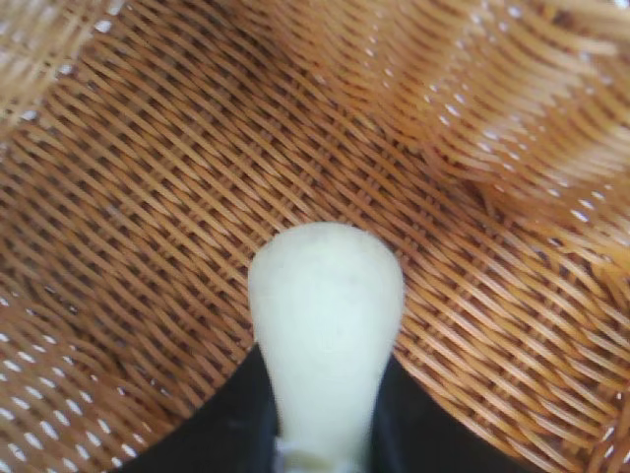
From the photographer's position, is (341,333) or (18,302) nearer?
(341,333)

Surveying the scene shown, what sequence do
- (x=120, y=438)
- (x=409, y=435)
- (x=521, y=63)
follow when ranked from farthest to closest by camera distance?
(x=120, y=438) → (x=521, y=63) → (x=409, y=435)

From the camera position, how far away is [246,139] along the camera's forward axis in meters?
0.199

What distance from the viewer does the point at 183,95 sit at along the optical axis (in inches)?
8.01

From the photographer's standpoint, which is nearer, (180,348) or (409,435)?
(409,435)

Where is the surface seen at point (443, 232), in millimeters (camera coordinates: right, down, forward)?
(46, 2, 186)

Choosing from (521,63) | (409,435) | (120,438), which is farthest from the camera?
(120,438)

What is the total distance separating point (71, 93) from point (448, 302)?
0.549 feet

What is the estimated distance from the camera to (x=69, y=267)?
19.2cm

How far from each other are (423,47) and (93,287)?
144 millimetres

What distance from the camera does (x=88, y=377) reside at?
0.181 metres

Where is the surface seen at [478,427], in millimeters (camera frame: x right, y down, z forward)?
(54, 67, 170)

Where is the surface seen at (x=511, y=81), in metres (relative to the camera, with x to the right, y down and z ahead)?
(0.053, -0.039, 0.139)

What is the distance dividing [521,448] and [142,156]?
173 mm

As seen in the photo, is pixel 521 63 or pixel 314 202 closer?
pixel 521 63

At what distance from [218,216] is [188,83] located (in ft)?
0.185

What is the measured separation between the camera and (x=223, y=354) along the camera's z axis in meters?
0.183

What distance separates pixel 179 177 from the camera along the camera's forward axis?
19.7 cm

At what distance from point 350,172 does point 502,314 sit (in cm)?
7.5

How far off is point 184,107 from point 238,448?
6.32 inches

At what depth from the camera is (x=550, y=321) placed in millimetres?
176

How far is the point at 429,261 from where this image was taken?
7.23 inches

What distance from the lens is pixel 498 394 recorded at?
173mm
